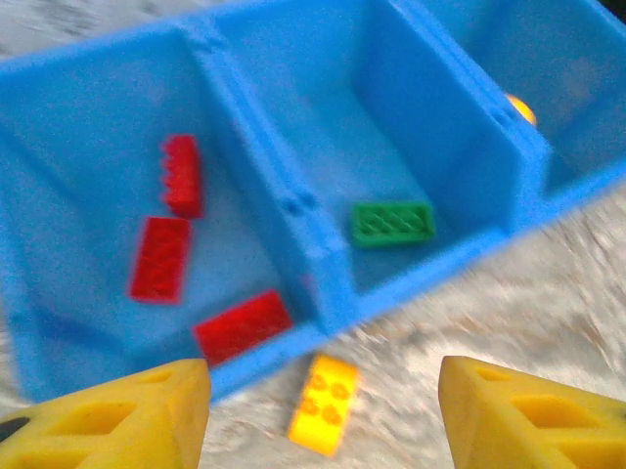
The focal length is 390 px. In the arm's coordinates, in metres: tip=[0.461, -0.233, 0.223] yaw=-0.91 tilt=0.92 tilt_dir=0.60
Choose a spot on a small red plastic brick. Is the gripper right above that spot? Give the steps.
Small red plastic brick: at (261, 318)
Going straight down, the gripper lands at: (301, 410)
Error right in the picture ≈ -0.029 m
Error up in the picture ≈ 0.061 m
Picture right, in the arm's axes = (cos(yaw), sin(yaw)) = (cos(-0.91), sin(-0.91)) = (0.614, -0.790)
Picture up, in the arm's axes = (-sin(yaw), cos(yaw)) = (0.790, 0.614)
Move = error right * picture right + error up * picture up = -0.029 * (0.614, -0.790) + 0.061 * (0.790, 0.614) = (0.030, 0.060) m
New position = tip + move = (0.461, -0.233) + (0.030, 0.060) = (0.491, -0.173) m
Length of the move = sqrt(0.030^2 + 0.060^2) = 0.067 m
Lined up (within 0.02 m)? 0.067 >= 0.02, so no
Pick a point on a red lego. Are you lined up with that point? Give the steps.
Red lego: at (183, 180)
Going straight down, the gripper lands at: (301, 410)
Error right in the picture ≈ -0.098 m
Error up in the picture ≈ 0.165 m
Picture right, in the arm's axes = (cos(yaw), sin(yaw)) = (cos(-0.91), sin(-0.91)) = (0.614, -0.790)
Picture up, in the arm's axes = (-sin(yaw), cos(yaw)) = (0.790, 0.614)
Move = error right * picture right + error up * picture up = -0.098 * (0.614, -0.790) + 0.165 * (0.790, 0.614) = (0.070, 0.179) m
New position = tip + move = (0.461, -0.233) + (0.070, 0.179) = (0.531, -0.054) m
Length of the move = sqrt(0.070^2 + 0.179^2) = 0.192 m
Lined up (within 0.02 m)? 0.192 >= 0.02, so no
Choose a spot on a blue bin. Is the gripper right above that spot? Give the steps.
Blue bin: at (323, 106)
Going straight down, the gripper lands at: (301, 410)
Error right in the picture ≈ 0.016 m
Error up in the picture ≈ 0.275 m
Picture right, in the arm's axes = (cos(yaw), sin(yaw)) = (cos(-0.91), sin(-0.91)) = (0.614, -0.790)
Picture up, in the arm's axes = (-sin(yaw), cos(yaw)) = (0.790, 0.614)
Move = error right * picture right + error up * picture up = 0.016 * (0.614, -0.790) + 0.275 * (0.790, 0.614) = (0.227, 0.156) m
New position = tip + move = (0.461, -0.233) + (0.227, 0.156) = (0.688, -0.077) m
Length of the move = sqrt(0.227^2 + 0.156^2) = 0.275 m
Lined up (within 0.02 m)? 0.275 >= 0.02, so no
